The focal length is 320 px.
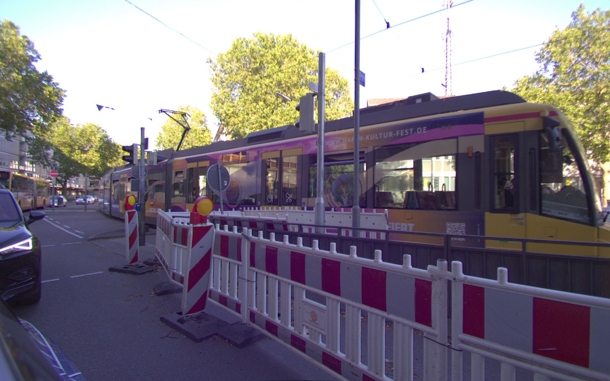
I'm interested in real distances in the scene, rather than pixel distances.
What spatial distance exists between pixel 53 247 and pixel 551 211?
11773 mm

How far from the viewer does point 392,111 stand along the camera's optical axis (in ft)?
21.4

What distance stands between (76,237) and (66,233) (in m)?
1.38

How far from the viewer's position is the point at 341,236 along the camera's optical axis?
20.1ft

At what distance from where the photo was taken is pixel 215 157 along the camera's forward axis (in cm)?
1055

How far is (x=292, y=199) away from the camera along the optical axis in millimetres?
8019

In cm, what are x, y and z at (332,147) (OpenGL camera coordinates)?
(74, 93, -721)

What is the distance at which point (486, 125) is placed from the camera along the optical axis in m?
5.27

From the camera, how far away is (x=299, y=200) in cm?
784

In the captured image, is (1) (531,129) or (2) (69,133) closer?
(1) (531,129)

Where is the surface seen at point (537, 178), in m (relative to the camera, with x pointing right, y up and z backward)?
(4.77, 0.21, -6.39)

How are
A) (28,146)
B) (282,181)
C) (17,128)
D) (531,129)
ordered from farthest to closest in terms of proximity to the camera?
1. (28,146)
2. (17,128)
3. (282,181)
4. (531,129)

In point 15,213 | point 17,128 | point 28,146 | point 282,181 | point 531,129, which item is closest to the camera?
point 15,213

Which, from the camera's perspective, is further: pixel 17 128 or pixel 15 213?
pixel 17 128

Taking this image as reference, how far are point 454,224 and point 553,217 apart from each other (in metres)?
1.38

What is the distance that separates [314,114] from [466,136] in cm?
273

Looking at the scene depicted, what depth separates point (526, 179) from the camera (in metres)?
6.69

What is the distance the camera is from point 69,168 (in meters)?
62.3

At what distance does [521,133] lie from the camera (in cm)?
489

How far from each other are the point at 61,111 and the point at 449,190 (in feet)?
148

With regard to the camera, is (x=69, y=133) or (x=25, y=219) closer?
(x=25, y=219)

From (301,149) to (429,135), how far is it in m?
3.11

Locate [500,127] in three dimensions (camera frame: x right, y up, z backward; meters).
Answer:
(3.30, 0.99, -5.21)
